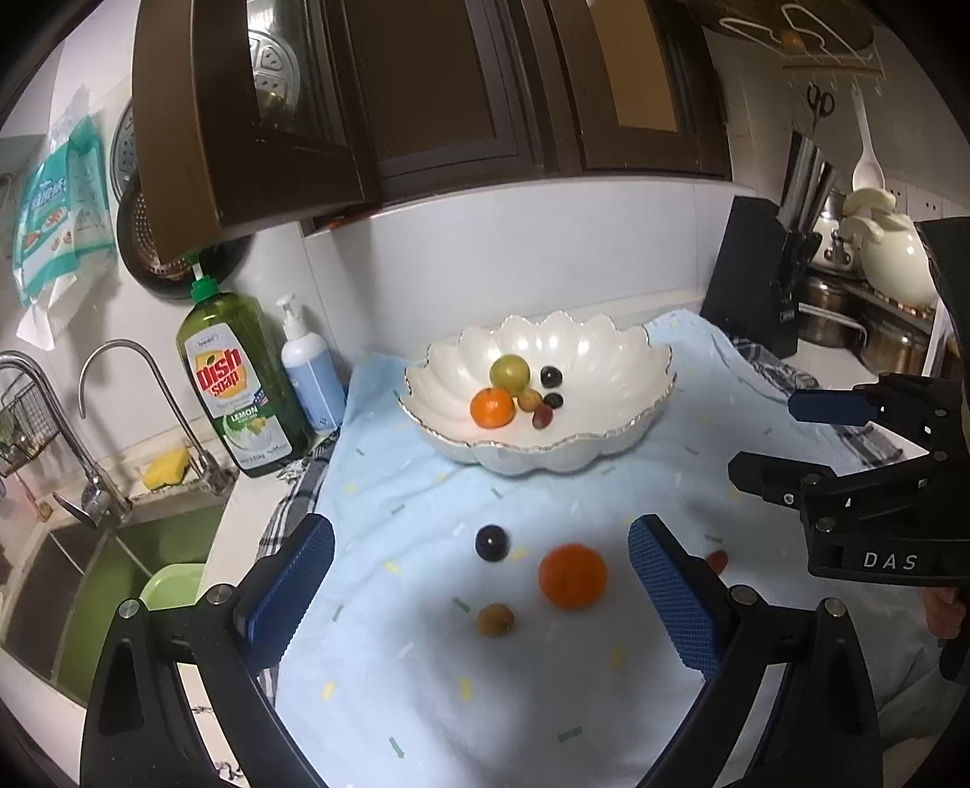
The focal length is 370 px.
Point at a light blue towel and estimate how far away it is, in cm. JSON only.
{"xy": [424, 697], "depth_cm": 17.8}
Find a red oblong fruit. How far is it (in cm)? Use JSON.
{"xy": [719, 557], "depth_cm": 20.9}
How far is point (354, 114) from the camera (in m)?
0.321
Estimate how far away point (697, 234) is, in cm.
49.5
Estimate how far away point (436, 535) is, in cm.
29.2
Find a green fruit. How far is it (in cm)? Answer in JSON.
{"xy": [508, 370], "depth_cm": 41.9}
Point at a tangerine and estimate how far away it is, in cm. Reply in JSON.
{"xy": [493, 407], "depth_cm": 38.1}
